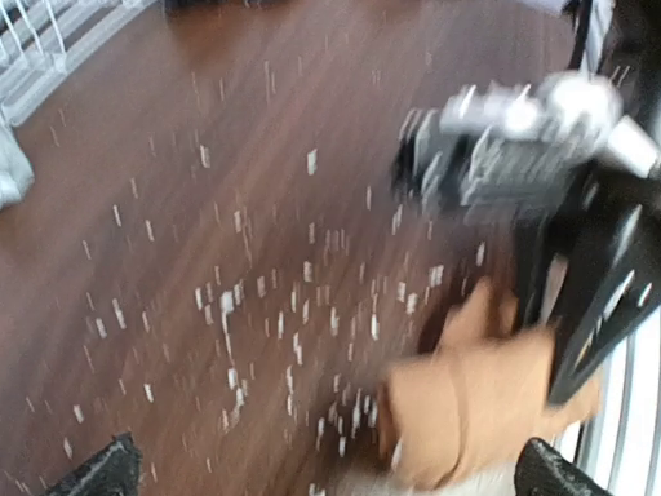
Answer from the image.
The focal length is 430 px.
Hey, which is nearer the camera, the point at (227, 63) or the point at (588, 404)?
Answer: The point at (588, 404) is in front.
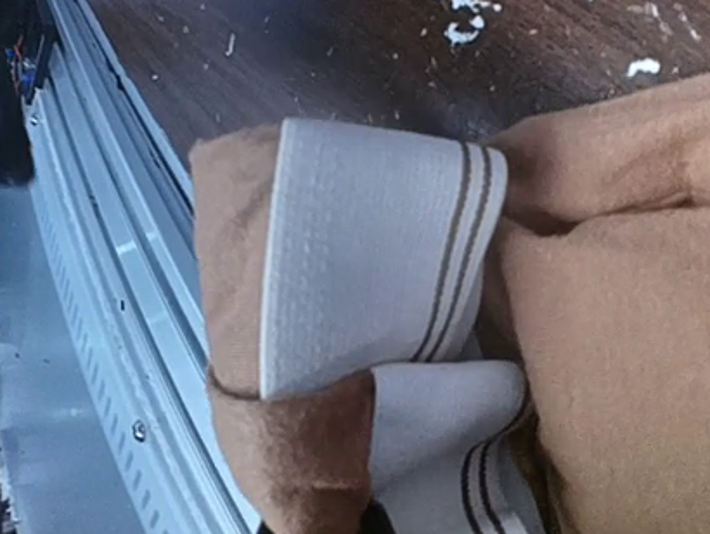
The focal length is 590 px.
Hey, which is nearer the camera, the point at (456, 304) or the point at (101, 300)?
Answer: The point at (456, 304) is in front.
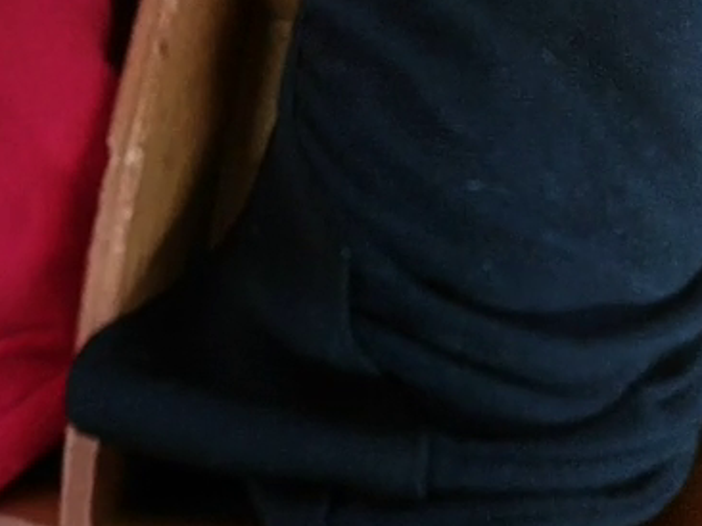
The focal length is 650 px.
Hey, which is nearer the camera, the point at (233, 50) or the point at (139, 310)?
Answer: The point at (139, 310) is in front.
